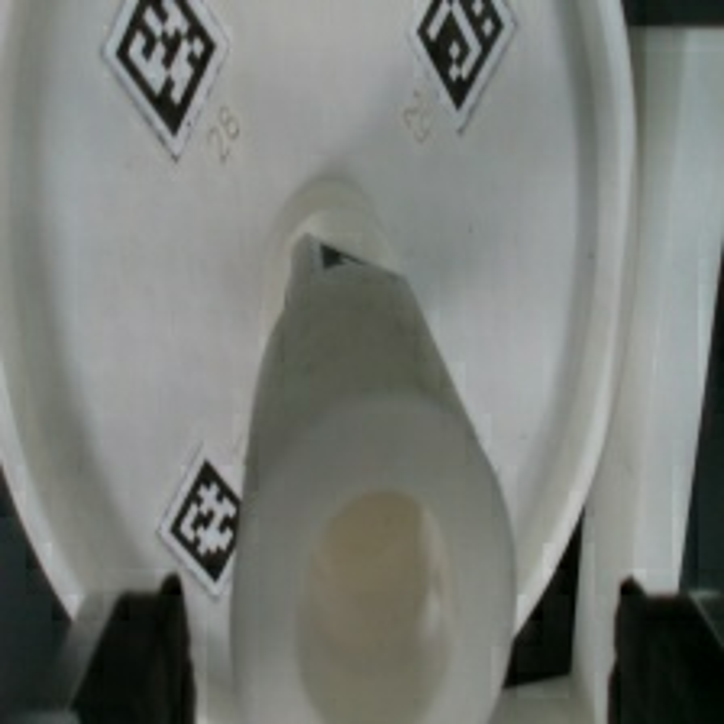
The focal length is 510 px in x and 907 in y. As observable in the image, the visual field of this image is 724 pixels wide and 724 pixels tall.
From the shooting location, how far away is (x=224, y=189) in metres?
0.158

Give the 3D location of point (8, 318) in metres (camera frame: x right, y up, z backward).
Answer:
(-0.104, 0.006, -0.148)

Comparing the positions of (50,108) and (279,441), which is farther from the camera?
(50,108)

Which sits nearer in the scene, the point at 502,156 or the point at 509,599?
the point at 509,599

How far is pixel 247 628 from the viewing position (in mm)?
73

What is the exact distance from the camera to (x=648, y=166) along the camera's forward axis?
161mm

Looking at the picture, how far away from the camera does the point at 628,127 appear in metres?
0.158

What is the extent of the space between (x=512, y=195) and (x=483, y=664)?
0.374 feet

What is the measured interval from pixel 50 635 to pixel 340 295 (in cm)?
15.4

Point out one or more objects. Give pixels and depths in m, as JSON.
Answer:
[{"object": "leg", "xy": [383, 534], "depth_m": 0.090}, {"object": "disc", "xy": [292, 163], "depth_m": 0.159}]

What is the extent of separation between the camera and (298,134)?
15.8 cm

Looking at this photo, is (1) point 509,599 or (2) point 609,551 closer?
(1) point 509,599

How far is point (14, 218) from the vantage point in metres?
0.147

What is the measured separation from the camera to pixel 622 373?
17.5cm

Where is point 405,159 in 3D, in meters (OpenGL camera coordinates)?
(0.012, 0.036, -0.165)

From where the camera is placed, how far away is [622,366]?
6.85 inches

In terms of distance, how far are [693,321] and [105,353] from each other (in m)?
0.185
